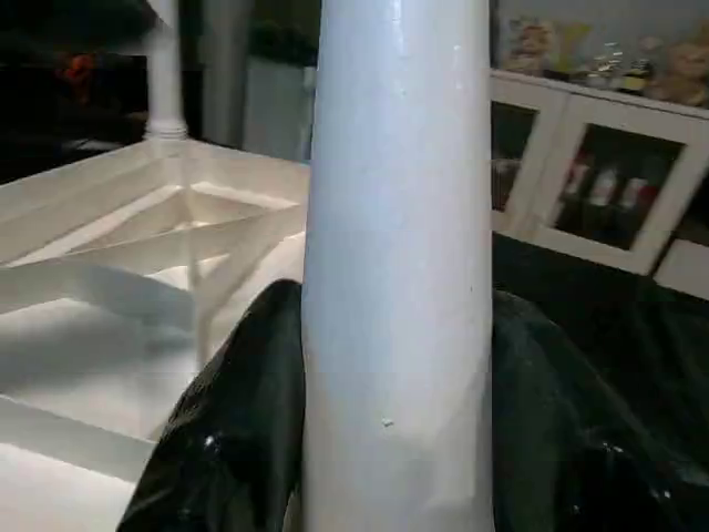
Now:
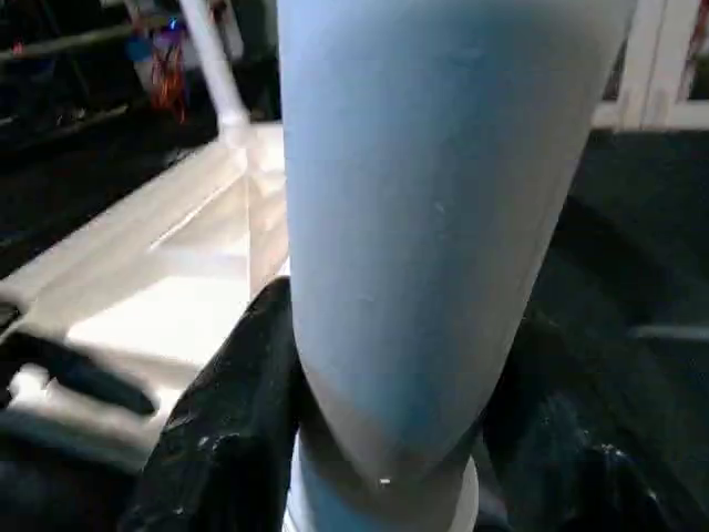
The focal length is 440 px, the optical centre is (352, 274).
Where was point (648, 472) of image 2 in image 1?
on the gripper
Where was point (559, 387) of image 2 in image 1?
on the gripper
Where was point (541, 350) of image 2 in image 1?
on the gripper
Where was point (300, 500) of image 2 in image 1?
out of view
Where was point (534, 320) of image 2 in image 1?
on the gripper
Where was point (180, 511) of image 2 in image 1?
on the gripper
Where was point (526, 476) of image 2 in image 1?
on the gripper
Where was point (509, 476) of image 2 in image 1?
on the gripper
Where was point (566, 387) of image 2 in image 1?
on the gripper
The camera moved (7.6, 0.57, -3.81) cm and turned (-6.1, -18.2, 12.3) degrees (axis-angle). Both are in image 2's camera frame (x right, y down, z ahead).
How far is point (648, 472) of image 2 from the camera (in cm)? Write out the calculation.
In image 1: it moves with the camera, so can't triangulate
Estimated depth ≈ 5.1 cm
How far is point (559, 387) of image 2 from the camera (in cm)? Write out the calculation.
In image 1: it moves with the camera, so can't triangulate
Estimated depth ≈ 6.3 cm
